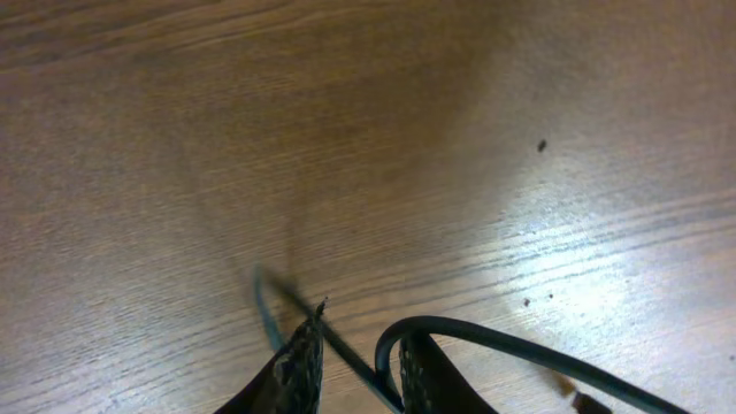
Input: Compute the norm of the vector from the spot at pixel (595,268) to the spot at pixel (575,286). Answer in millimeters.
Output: Roughly 16 mm in a straight line.
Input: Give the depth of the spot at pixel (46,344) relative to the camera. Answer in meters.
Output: About 0.185 m from the camera.
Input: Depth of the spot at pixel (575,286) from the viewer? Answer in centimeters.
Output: 22.8 cm or so.
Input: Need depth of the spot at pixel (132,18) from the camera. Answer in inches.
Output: The camera is 5.9 in from the spot at pixel (132,18).
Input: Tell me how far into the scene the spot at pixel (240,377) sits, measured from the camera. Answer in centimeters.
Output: It's roughly 20.9 cm from the lens.
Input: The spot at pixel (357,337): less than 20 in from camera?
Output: Yep
